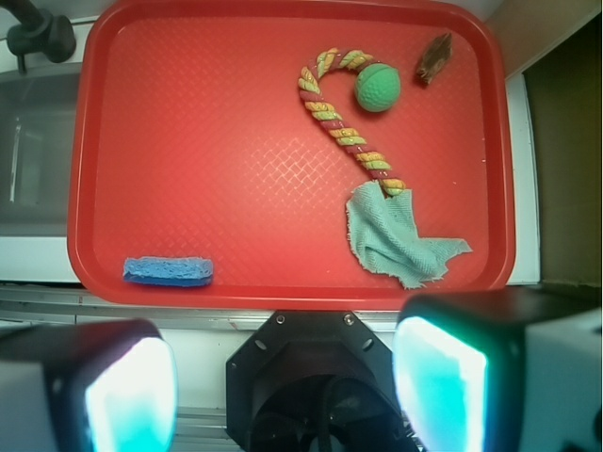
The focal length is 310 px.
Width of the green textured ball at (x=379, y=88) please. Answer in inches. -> 1.6 in
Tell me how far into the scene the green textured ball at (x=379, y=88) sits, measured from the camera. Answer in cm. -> 26.6 cm
